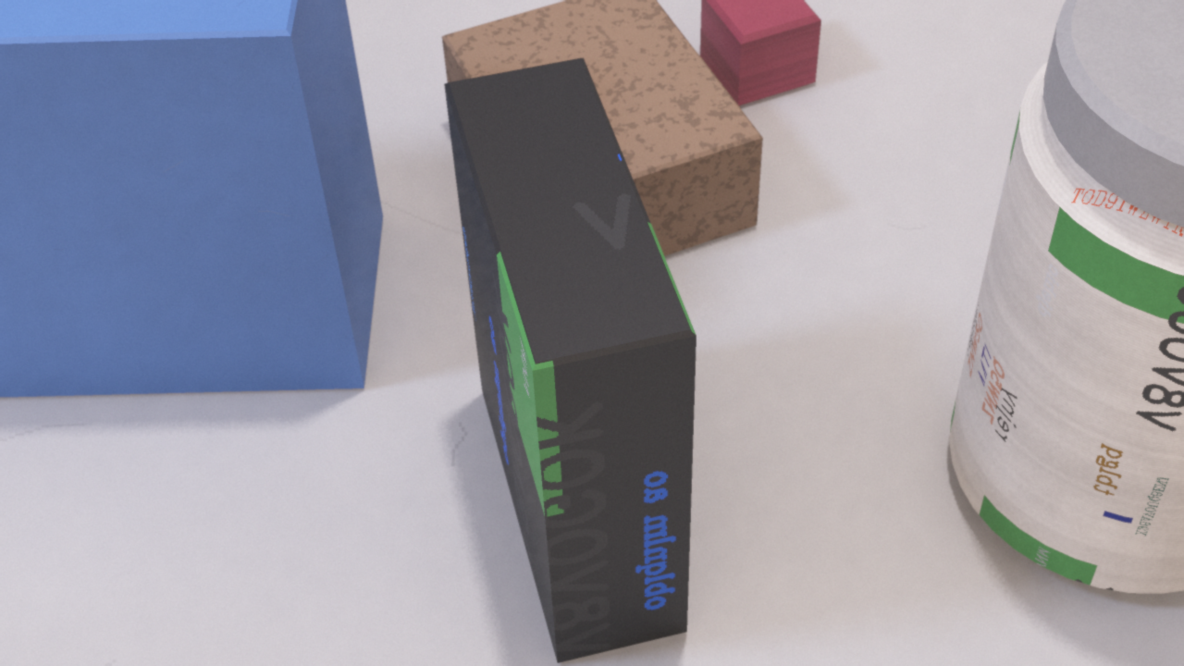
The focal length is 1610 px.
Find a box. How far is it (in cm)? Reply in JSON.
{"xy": [577, 354], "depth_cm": 24.1}
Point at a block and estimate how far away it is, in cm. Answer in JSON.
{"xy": [759, 45], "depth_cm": 39.7}
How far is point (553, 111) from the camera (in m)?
0.28
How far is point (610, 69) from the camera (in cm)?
37.7
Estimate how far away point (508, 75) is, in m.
0.28
